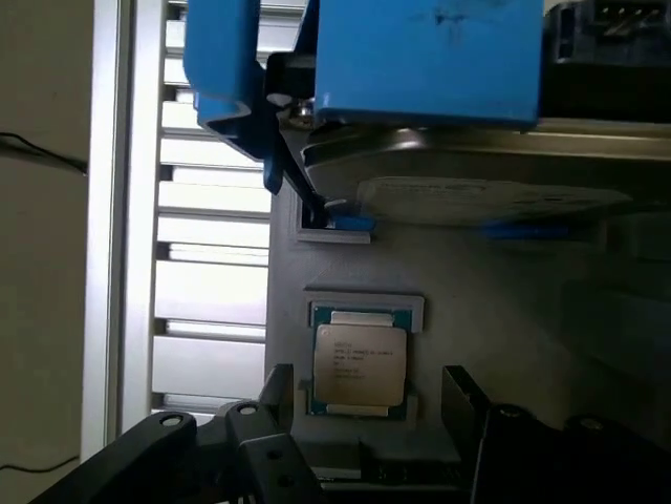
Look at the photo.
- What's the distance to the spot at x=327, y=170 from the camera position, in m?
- About 0.075 metres
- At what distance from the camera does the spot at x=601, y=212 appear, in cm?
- About 12.1 centimetres
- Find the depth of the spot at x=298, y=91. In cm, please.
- About 5.2 centimetres
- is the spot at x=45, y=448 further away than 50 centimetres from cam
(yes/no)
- Yes
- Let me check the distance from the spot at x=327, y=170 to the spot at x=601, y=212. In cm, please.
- About 9.3 centimetres
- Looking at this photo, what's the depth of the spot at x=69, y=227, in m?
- About 1.045 metres
